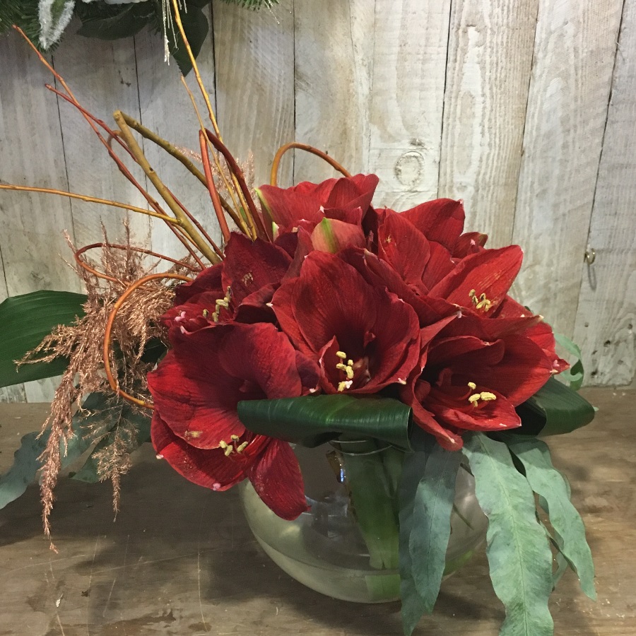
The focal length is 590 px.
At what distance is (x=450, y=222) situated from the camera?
56 centimetres

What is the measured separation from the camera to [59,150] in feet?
3.08

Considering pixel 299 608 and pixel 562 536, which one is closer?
pixel 562 536

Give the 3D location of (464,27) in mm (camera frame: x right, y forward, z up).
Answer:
(221, 895, 438)

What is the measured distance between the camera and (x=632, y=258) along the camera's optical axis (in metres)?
1.06

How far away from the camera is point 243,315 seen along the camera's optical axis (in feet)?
1.67

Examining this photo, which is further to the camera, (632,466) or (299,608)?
(632,466)

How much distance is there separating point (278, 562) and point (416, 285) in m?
0.37

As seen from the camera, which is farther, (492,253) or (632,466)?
(632,466)

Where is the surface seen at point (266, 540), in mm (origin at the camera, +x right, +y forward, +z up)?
(-57, 657, -246)

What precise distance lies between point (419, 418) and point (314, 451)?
0.51 ft

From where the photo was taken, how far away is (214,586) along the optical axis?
27.1 inches

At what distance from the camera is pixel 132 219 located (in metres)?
1.00

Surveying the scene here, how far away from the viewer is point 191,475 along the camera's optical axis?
0.51m

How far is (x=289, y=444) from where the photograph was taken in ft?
1.77

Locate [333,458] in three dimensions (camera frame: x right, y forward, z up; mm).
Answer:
(16, 585, -139)

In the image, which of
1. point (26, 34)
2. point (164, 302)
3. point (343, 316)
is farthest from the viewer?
point (26, 34)

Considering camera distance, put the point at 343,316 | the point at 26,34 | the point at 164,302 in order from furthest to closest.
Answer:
the point at 26,34 > the point at 164,302 > the point at 343,316

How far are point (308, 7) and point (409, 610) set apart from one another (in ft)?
2.65

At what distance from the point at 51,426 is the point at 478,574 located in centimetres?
51

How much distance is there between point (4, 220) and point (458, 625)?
0.89 meters

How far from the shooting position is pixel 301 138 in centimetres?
96

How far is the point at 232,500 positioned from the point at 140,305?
14.5 inches
